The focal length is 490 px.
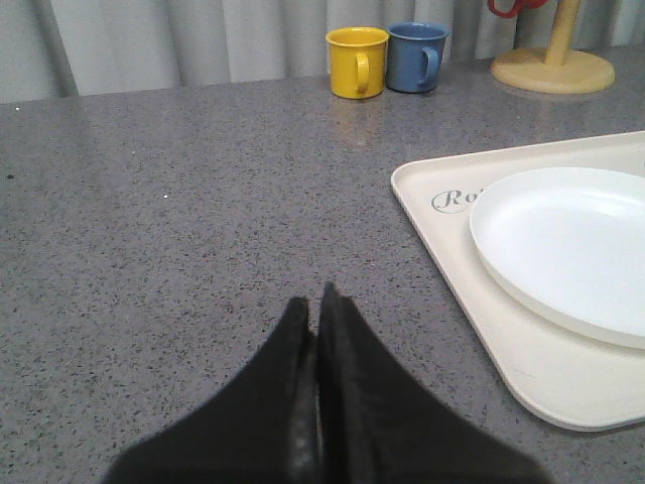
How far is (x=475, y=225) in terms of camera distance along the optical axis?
14.31 inches

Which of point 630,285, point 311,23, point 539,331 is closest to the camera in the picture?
point 539,331

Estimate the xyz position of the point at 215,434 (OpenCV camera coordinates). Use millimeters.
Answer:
(-14, 28, 64)

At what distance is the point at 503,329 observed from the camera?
0.995 feet

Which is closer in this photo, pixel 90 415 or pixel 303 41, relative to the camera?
pixel 90 415

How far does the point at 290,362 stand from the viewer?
88mm

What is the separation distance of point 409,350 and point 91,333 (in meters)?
0.198

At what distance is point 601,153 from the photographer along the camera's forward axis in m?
0.475

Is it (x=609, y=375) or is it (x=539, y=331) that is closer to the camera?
(x=609, y=375)

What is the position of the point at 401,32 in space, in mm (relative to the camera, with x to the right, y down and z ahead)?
(100, -238, 634)

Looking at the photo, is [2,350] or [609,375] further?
[2,350]

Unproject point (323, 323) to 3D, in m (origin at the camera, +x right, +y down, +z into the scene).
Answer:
(0.000, 0.026, 0.122)

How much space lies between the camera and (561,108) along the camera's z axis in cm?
57.5

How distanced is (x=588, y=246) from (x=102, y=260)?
14.08 inches

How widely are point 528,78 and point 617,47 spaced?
234 millimetres

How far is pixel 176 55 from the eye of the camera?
666 mm

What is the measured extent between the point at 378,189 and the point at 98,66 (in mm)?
429

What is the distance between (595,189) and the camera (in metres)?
0.405

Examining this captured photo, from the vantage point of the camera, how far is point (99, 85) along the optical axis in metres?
0.657

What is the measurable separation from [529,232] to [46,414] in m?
0.337

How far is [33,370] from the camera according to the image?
29.2 centimetres

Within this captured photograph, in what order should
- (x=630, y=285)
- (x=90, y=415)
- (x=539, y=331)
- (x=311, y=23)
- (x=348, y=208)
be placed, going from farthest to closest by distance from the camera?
(x=311, y=23) > (x=348, y=208) > (x=630, y=285) > (x=539, y=331) > (x=90, y=415)

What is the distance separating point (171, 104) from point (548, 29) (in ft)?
1.768
